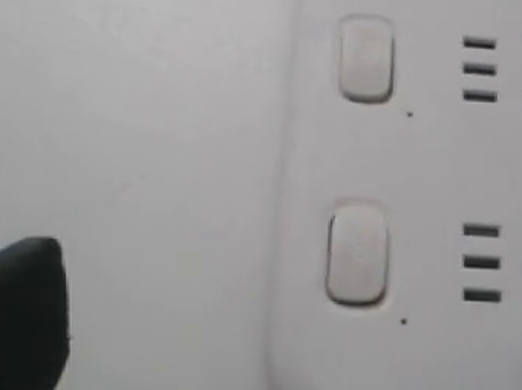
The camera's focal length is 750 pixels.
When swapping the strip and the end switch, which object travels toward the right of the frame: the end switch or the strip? the end switch
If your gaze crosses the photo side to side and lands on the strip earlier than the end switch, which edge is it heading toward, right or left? left
